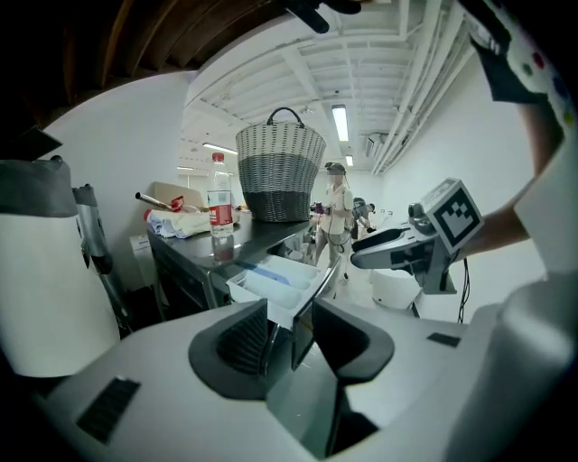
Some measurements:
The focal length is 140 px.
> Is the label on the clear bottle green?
No, it's red.
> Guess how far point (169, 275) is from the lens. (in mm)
318 millimeters
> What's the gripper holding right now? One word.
Nothing
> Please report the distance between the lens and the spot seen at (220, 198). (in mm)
320 millimeters
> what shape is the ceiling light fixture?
Long and narrow, like a bar
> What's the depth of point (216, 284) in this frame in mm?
204 millimeters
